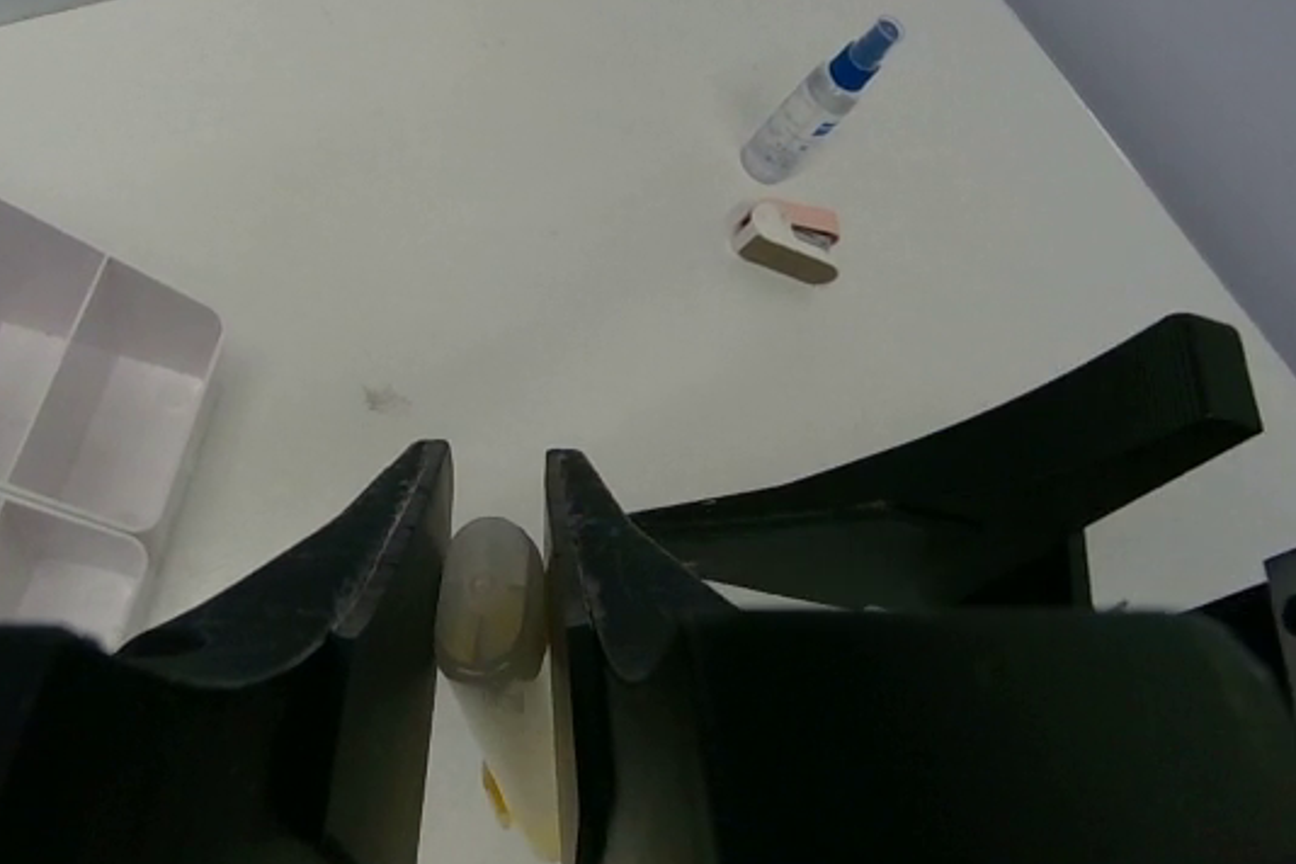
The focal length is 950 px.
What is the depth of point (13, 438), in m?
0.397
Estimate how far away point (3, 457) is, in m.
0.394
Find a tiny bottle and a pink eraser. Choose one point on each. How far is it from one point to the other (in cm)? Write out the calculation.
Tiny bottle: at (816, 112), depth ≈ 53.4 cm
Pink eraser: at (787, 236), depth ≈ 55.0 cm
Gap across the image ≈ 6.9 cm
Depth gap = 55.0 - 53.4 = 1.6 cm
Total distance = √(gap across the image² + depth gap²) = √(6.9² + 1.6²) = 7.1 cm
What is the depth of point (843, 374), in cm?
55.6
